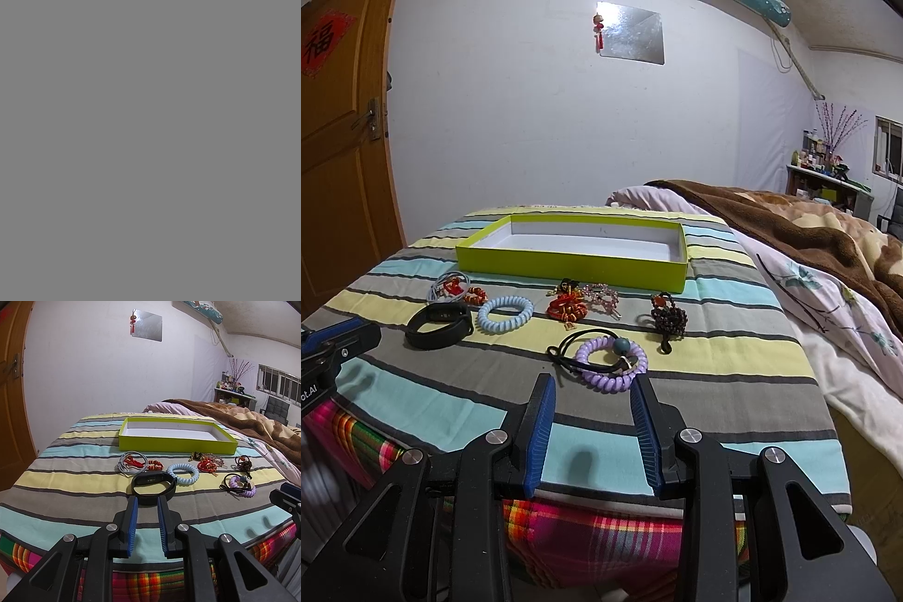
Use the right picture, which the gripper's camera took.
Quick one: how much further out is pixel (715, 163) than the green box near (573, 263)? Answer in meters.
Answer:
roughly 1.33 m
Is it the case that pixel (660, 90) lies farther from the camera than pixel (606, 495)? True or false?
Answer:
true
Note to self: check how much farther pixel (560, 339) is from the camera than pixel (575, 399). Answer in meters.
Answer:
roughly 0.05 m
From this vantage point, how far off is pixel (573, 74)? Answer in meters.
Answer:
roughly 1.11 m
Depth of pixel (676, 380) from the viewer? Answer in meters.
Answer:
roughly 0.19 m
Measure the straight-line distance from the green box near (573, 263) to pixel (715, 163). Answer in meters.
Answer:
roughly 1.78 m
